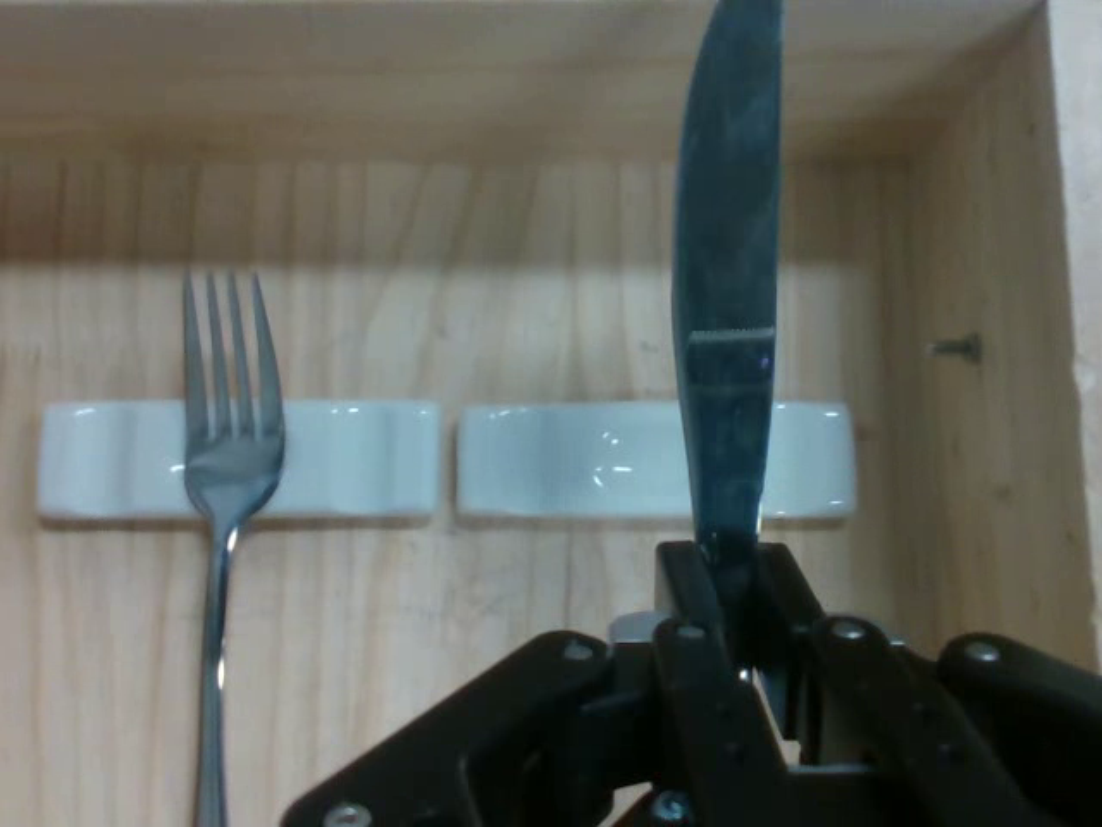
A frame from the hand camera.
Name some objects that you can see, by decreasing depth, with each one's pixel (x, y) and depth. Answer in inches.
1. white ceramic cutlery rest: [123, 460]; 11.7 in
2. white ceramic cutlery rest: [627, 460]; 11.7 in
3. silver fork: [233, 469]; 11.6 in
4. metal screw: [968, 347]; 10.6 in
5. metal screw: [844, 629]; 5.4 in
6. metal screw: [575, 650]; 5.3 in
7. metal screw: [978, 650]; 5.2 in

